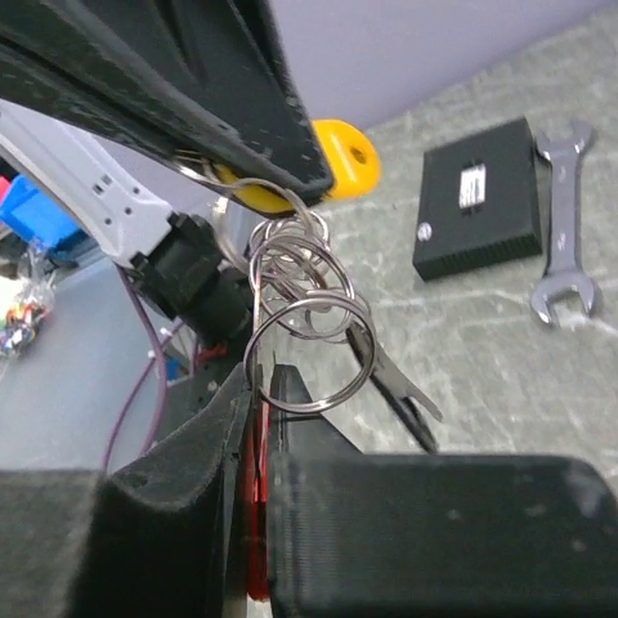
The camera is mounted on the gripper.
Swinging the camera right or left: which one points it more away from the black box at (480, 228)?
left
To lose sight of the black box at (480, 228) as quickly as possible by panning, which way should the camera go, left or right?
left
